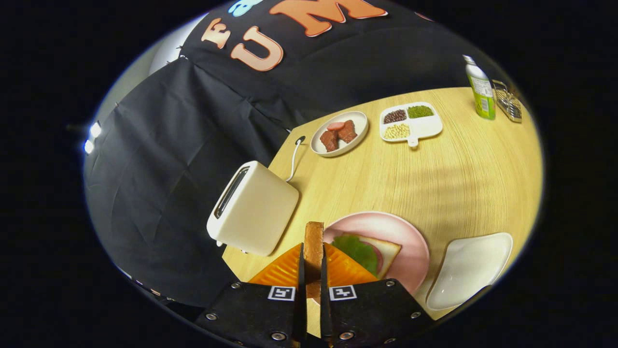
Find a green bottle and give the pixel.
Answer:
(480, 89)

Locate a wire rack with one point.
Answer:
(509, 101)

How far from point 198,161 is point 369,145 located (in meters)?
0.903

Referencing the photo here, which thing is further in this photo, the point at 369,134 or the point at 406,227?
the point at 369,134

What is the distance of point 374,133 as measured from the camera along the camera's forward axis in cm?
37.7

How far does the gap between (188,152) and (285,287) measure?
99.7 cm

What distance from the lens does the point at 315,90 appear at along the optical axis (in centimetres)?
65.6

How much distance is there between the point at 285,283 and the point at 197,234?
98.4 centimetres

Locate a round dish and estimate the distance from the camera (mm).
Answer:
(359, 121), 434 mm

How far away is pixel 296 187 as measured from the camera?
0.447 m

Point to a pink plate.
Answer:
[410, 232]

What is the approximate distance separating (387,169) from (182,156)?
100.2 centimetres

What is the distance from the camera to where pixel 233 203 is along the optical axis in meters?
0.274

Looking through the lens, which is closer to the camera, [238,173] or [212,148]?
[238,173]

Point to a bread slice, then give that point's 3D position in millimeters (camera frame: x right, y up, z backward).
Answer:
(388,251), at (103, -112, -180)

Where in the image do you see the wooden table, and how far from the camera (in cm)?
(435, 179), 21.1 cm

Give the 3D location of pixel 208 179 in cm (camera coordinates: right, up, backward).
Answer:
(-62.0, 0.5, -79.2)

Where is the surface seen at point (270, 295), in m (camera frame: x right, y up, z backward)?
(-0.022, -0.066, -0.056)

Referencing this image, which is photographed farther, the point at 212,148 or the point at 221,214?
the point at 212,148

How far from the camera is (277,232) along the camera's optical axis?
0.341 m

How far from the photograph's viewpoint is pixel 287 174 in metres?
0.526

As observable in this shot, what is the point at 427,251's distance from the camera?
0.461ft

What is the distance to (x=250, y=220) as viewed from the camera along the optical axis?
0.976ft
